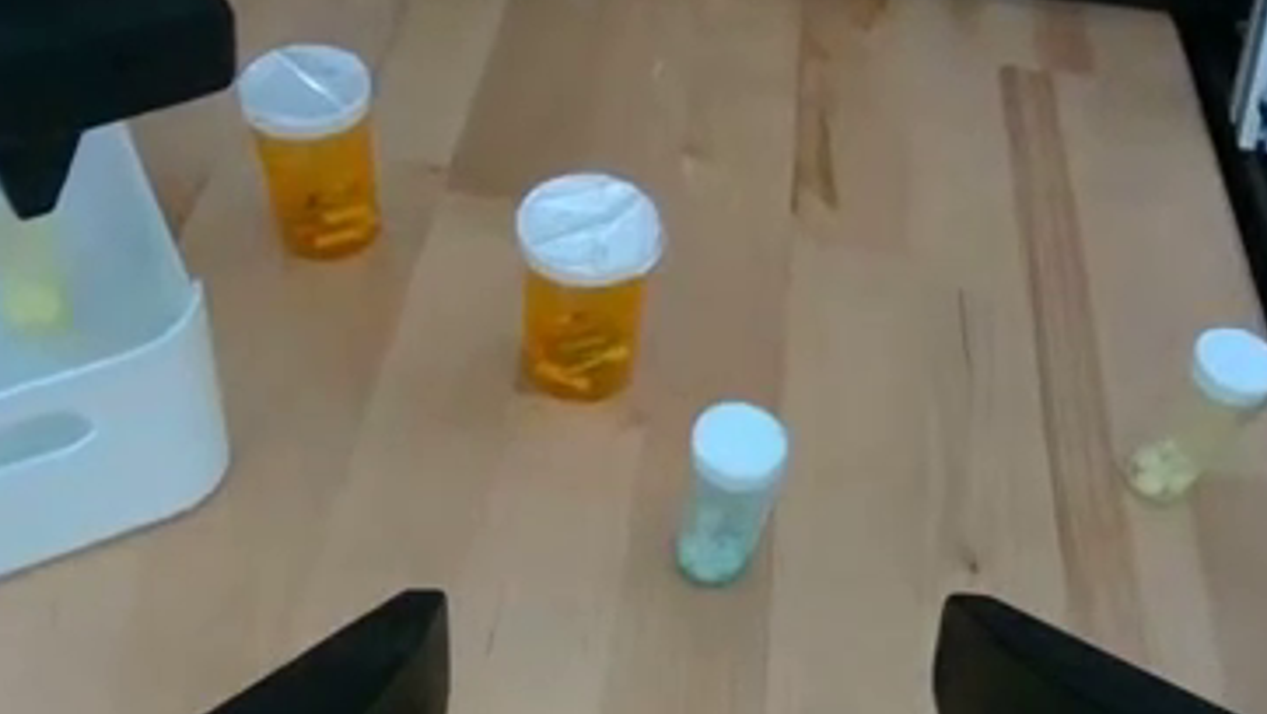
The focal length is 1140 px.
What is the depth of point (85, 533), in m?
0.346
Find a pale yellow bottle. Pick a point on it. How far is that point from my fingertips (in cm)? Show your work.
Where the fingertips would meet: at (692, 664), depth ≈ 11.0 cm
Pale yellow bottle: at (1233, 362), depth ≈ 34.3 cm
Forward = object depth - fingertip depth = 34.3 - 11.0 = 23.3 cm
Right of the fingertips ≈ 18.7 cm
Down from the fingertips ≈ -5.1 cm
Straight-line distance = sqrt(forward^2 + right^2 + down^2) = sqrt(23.3^2 + 18.7^2 + (-5.1)^2) = 30.3 cm
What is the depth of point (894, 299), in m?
0.440
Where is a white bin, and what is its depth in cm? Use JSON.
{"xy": [36, 442], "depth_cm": 30.5}
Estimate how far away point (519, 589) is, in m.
0.353
